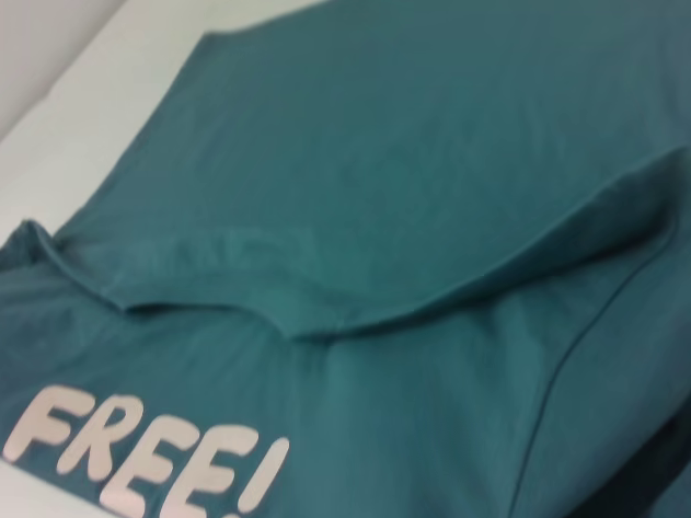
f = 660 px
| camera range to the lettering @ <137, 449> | 34.8 centimeters. |
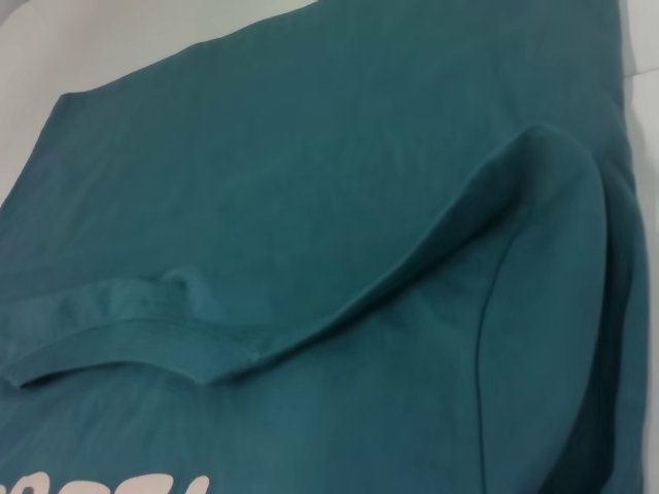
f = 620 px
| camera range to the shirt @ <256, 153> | 43.0 centimeters. |
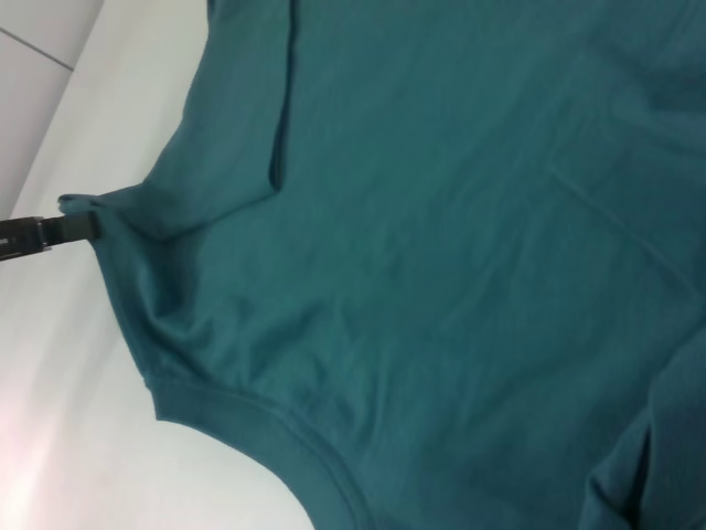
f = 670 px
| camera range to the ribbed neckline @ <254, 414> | 34.3 centimeters. |
